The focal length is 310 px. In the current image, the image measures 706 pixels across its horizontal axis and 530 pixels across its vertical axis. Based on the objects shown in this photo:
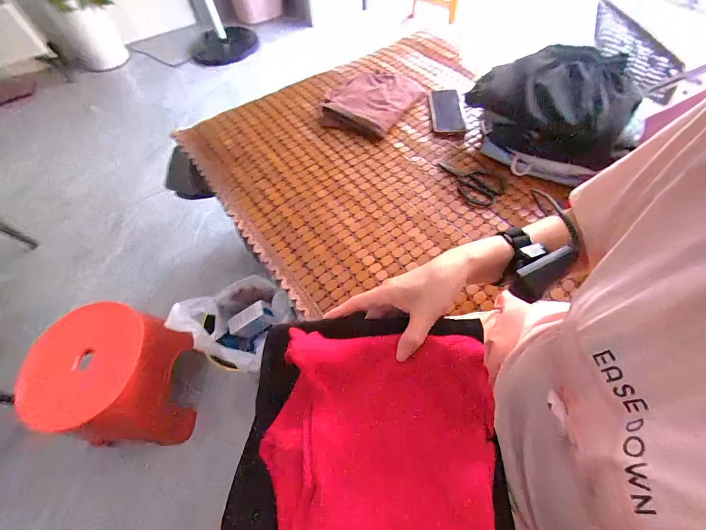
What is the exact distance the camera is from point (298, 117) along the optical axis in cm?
80.0

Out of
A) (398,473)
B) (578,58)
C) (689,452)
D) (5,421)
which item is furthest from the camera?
(5,421)

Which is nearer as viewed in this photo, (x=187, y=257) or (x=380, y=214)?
(x=380, y=214)

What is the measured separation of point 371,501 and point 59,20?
250.0 cm

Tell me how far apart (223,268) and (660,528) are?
135.3 cm

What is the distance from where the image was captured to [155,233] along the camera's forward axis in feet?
3.813

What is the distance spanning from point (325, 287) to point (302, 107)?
0.517 meters

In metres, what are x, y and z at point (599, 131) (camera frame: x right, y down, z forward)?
(0.494, -0.268, 0.632)

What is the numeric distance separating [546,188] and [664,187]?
1.506 ft

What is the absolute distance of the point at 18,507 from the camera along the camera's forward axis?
28.30 inches

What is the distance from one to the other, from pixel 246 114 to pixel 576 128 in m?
0.759

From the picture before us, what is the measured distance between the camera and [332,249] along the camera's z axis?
604mm

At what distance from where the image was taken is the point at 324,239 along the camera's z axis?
2.014 feet

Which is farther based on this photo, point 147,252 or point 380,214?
point 147,252

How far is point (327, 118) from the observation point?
77.1cm

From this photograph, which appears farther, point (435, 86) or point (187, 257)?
point (187, 257)

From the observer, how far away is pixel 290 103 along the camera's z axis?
82.6cm

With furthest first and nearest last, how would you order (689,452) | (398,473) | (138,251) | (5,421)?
(138,251), (5,421), (398,473), (689,452)

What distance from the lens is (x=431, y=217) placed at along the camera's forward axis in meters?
0.634

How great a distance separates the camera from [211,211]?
1158 mm

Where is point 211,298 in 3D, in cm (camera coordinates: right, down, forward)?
(-33.4, 7.9, 74.1)

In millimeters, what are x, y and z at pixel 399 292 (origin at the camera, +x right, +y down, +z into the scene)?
(47, 28, 320)

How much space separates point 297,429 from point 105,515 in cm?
86.5
